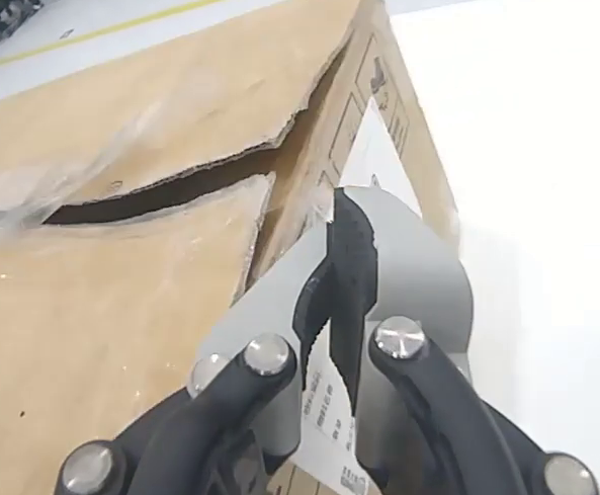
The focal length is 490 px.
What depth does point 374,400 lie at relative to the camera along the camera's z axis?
8.6cm

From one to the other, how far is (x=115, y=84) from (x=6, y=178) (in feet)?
0.204

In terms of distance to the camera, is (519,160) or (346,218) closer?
(346,218)

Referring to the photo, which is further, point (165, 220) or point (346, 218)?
point (165, 220)

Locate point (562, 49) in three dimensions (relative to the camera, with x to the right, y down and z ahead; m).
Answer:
(0.198, -0.151, 0.346)

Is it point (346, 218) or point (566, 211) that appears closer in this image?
point (346, 218)

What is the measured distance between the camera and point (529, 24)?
1.248 ft

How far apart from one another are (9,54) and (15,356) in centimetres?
467.1

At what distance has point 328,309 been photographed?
10.9cm

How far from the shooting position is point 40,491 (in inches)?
4.45

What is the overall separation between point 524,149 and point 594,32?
0.412ft

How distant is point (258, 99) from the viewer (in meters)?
0.153

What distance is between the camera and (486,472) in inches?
2.55

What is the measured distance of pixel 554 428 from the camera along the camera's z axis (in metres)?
0.211

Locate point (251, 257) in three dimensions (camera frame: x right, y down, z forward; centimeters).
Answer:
(-1.2, 0.3, 12.0)

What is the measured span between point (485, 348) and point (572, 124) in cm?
16.8

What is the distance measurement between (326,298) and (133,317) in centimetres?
5.5

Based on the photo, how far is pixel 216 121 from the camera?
15.7 centimetres

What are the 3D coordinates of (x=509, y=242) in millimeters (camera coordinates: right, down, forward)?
(121, -2, 276)

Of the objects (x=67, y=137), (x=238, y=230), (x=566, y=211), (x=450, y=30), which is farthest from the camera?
(x=450, y=30)

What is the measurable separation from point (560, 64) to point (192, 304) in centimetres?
34.2

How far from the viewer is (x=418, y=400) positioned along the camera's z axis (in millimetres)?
75

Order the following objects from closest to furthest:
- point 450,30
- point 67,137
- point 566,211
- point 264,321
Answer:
point 264,321, point 67,137, point 566,211, point 450,30
